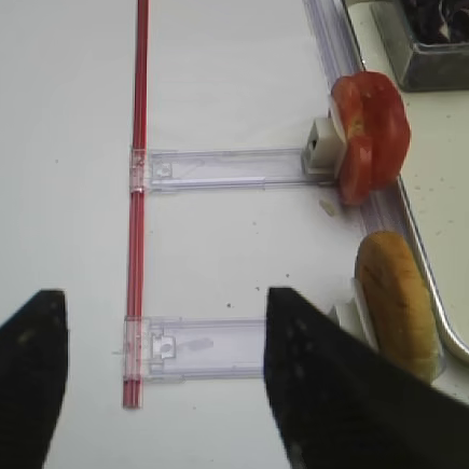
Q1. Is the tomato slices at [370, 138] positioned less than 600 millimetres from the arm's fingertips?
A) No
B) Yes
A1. B

